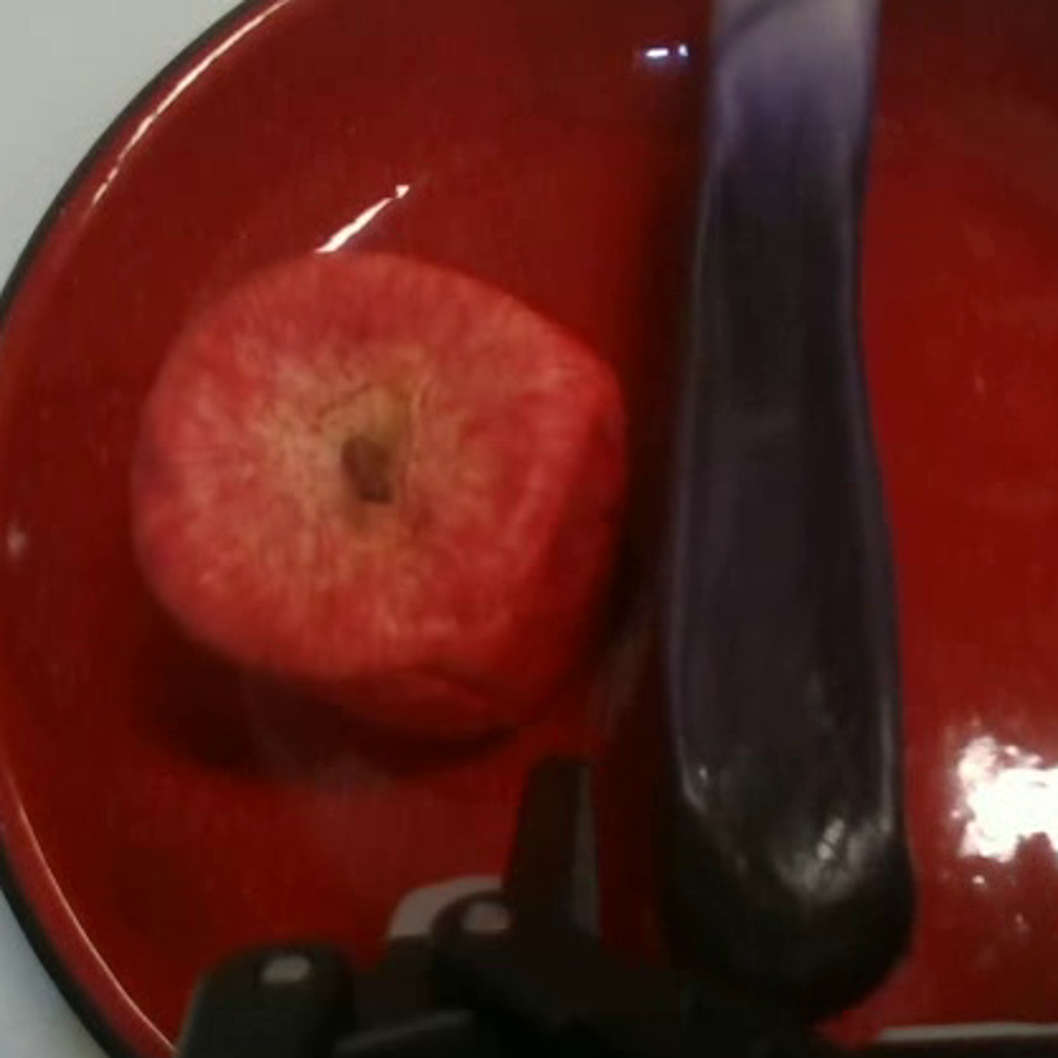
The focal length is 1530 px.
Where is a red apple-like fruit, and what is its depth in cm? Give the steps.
Pixel: (381, 465)
Edges: (160, 374), (602, 590)
Span in pixels = sqrt((602 - 160)^2 + (590 - 374)^2) = 492 px
Physical span: about 7.3 cm
Depth = focal length * physical span / span in pixels = 1530 * 7.3 / 492 = 22.7 cm
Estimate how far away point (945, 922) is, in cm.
24.9
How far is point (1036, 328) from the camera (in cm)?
28.8
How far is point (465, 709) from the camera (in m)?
0.23
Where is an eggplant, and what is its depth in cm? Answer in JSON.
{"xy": [787, 896], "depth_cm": 21.5}
